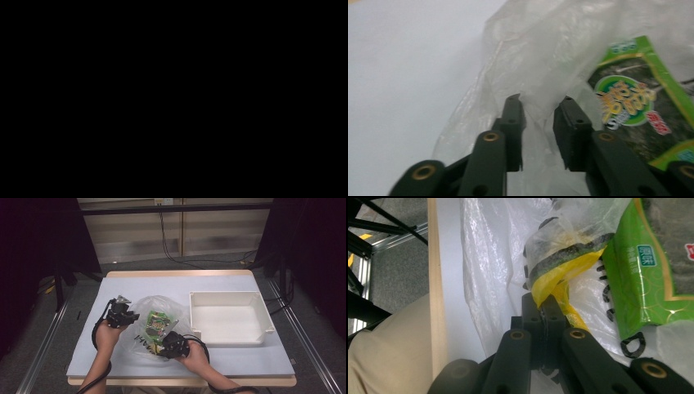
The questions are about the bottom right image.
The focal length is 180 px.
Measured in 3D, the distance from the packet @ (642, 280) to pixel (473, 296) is 11.7 cm.
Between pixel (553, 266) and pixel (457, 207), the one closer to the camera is pixel (553, 266).
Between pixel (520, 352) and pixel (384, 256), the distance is 141.8 cm.
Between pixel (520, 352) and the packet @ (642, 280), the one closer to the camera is pixel (520, 352).
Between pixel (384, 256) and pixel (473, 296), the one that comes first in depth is pixel (473, 296).
